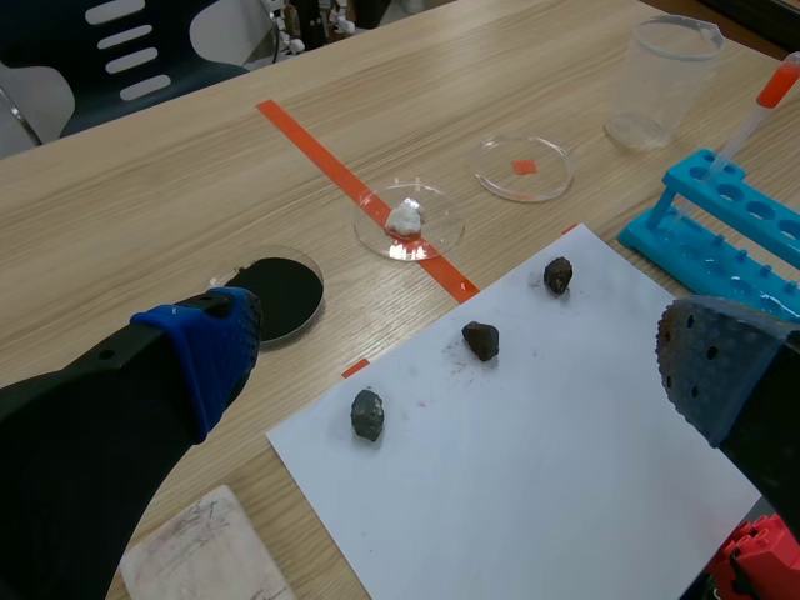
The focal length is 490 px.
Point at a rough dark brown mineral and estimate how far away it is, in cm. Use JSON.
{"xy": [559, 269], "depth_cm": 36.0}
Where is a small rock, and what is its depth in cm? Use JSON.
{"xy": [481, 336], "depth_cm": 32.8}
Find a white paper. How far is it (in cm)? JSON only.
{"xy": [540, 474], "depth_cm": 29.0}
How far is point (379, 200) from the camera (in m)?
0.428
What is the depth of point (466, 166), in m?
0.457
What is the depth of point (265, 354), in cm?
33.4
